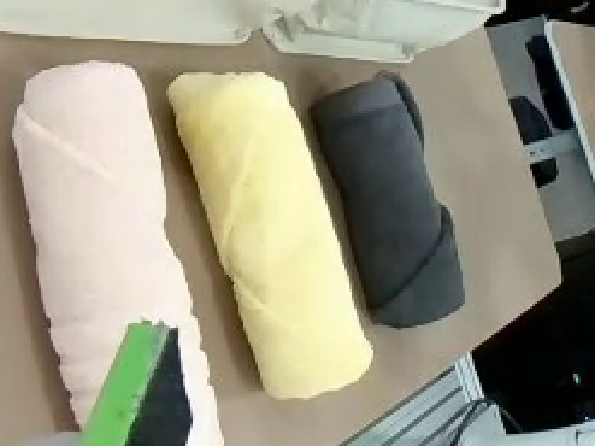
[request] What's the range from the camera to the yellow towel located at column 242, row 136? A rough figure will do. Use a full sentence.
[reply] Measured from the camera, the yellow towel located at column 242, row 136 is 549 mm away.
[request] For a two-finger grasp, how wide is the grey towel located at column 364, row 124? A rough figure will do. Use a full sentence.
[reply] Side to side, the width of the grey towel located at column 364, row 124 is about 74 mm.
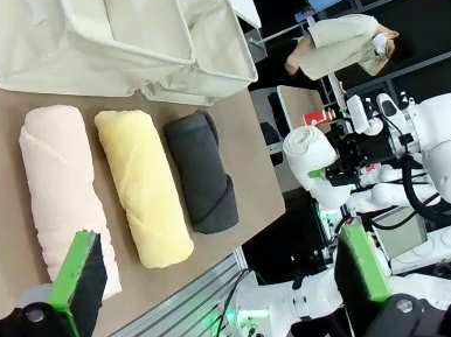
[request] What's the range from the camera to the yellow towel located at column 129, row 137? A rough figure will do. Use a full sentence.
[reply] Measured from the camera, the yellow towel located at column 129, row 137 is 549 mm away.
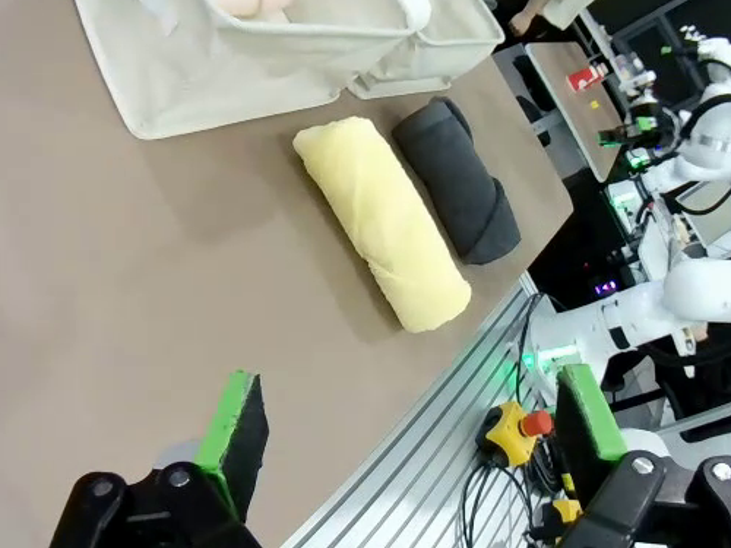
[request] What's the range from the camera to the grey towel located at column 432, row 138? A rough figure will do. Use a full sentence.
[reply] Measured from the camera, the grey towel located at column 432, row 138 is 622 mm away.
